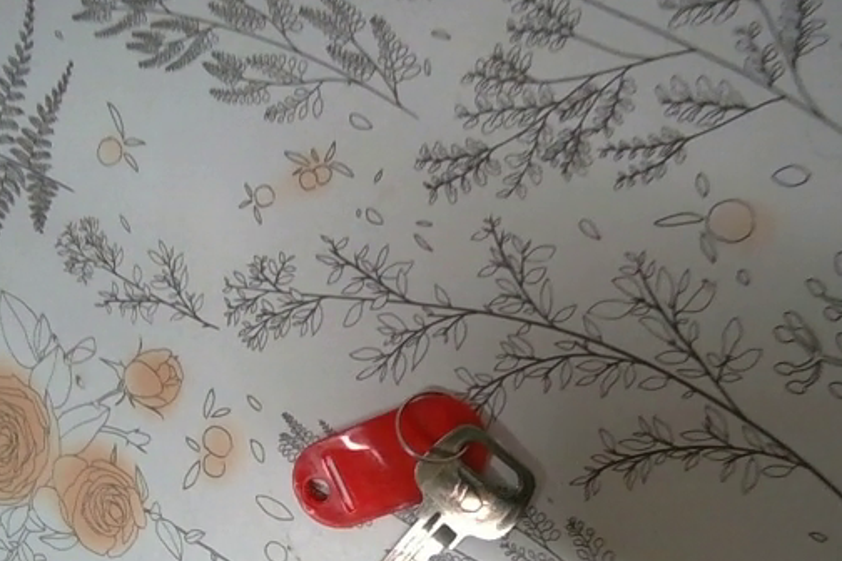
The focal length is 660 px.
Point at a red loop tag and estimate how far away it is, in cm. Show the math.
Location: (353, 478)
Edges: (371, 419), (410, 506)
Apparent size = √((410 − 371)² + (506 − 419)²) = 95 px
Actual size ≈ 2.2 cm
Distance = focal length × actual size / apparent size = 660 × 2.2 / 95 = 15.3 cm
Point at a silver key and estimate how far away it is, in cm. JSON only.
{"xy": [463, 505], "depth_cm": 14.6}
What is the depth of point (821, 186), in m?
0.127
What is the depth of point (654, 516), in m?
0.136
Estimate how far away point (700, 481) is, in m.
0.134
